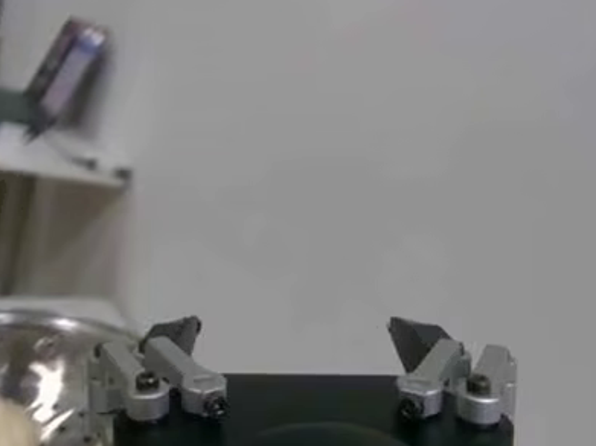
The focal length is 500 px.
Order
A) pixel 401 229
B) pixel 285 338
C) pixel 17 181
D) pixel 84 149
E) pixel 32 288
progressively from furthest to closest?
pixel 17 181
pixel 32 288
pixel 84 149
pixel 285 338
pixel 401 229

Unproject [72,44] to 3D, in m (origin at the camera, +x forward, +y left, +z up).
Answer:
(1.150, 0.540, 0.426)

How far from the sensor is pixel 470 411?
14.9cm

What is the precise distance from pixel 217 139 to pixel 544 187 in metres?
0.470

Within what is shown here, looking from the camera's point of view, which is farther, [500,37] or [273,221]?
[273,221]

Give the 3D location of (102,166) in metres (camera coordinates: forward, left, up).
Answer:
(0.933, 0.374, 0.108)

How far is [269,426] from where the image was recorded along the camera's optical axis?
14.1 centimetres

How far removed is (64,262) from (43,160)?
38.7 cm

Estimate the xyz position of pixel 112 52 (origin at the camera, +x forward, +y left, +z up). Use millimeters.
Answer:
(1100, 424, 388)

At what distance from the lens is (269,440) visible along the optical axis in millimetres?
133

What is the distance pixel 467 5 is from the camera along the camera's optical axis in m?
0.431

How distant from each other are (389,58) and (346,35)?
2.94 inches

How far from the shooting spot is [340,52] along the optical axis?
0.544 metres

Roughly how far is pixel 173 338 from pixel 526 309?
0.909 feet

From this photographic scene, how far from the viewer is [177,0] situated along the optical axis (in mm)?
880

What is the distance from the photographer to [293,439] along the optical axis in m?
0.134

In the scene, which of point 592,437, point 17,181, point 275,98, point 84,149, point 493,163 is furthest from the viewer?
point 17,181

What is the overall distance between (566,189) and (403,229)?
0.456ft

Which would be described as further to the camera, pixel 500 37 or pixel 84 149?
pixel 84 149

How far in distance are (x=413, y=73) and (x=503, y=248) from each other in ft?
0.603

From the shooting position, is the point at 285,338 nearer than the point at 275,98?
Yes

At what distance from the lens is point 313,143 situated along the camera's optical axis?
0.558 m

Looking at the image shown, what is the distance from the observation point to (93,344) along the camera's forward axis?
1.392 feet
